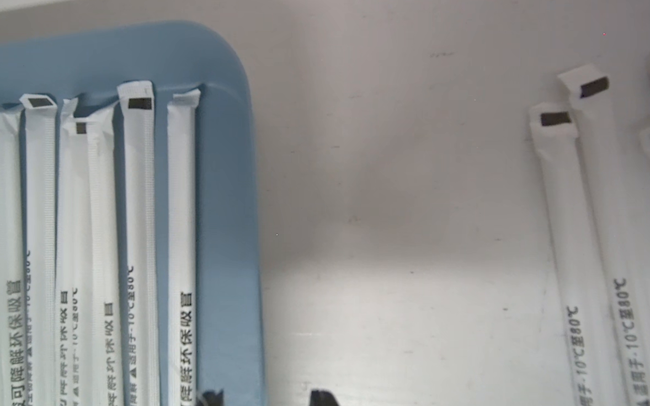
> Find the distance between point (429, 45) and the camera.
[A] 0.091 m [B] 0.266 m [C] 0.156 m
[C]
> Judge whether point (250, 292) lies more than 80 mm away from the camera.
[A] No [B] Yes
[B]
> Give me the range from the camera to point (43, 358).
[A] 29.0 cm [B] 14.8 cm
[B]
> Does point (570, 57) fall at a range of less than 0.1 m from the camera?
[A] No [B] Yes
[A]
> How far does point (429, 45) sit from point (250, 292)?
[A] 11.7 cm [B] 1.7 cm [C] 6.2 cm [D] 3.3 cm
[A]
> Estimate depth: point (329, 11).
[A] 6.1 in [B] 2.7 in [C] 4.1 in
[A]
